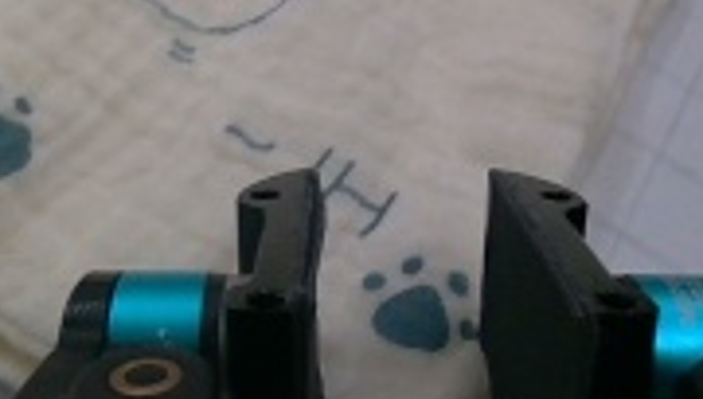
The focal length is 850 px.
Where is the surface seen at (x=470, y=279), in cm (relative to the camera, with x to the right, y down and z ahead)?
(1.8, 1.2, 13.3)

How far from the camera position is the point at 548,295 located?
80 mm

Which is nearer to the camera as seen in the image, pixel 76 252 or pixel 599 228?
pixel 76 252

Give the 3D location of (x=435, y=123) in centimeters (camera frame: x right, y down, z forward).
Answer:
(1.5, -1.3, 14.9)

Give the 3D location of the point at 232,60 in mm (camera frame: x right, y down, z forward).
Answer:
(-21, -24, 148)

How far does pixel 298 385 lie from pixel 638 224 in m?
0.092

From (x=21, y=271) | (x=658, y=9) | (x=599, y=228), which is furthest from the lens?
(x=658, y=9)

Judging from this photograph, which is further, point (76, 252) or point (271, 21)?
point (271, 21)

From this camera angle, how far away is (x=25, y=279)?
117 millimetres

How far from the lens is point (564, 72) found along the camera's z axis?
162 mm

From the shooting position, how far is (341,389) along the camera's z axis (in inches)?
4.63

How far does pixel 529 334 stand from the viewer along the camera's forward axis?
84 millimetres

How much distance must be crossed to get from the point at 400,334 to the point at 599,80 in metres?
0.071

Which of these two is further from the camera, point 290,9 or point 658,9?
point 658,9

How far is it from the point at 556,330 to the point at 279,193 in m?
0.033

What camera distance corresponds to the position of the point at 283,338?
7.0 centimetres

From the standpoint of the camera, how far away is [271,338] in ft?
0.229

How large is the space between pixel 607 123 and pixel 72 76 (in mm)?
95

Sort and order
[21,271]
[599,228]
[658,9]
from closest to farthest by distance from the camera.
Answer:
[21,271] < [599,228] < [658,9]

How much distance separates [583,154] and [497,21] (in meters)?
0.032

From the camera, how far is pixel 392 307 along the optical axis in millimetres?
124

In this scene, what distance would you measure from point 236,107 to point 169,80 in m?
0.012

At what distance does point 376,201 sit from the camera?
0.452 ft
